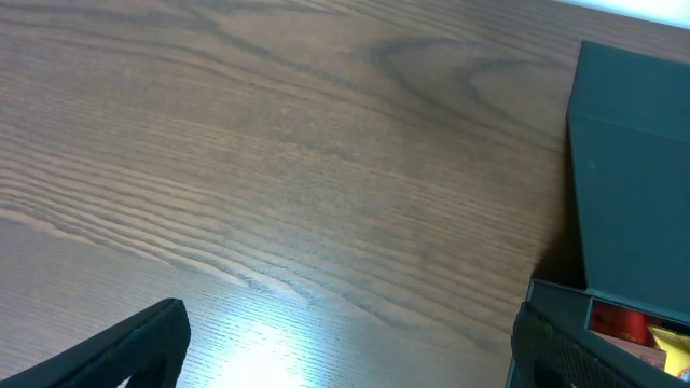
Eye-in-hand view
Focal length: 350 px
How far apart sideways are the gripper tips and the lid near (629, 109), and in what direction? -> right by 10.9 in
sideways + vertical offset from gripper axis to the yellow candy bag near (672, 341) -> right by 10.5 in, down by 6.3 in
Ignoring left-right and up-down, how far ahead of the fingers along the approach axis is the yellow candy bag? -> approximately 5.2 in
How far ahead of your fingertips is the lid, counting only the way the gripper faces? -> approximately 10.7 in
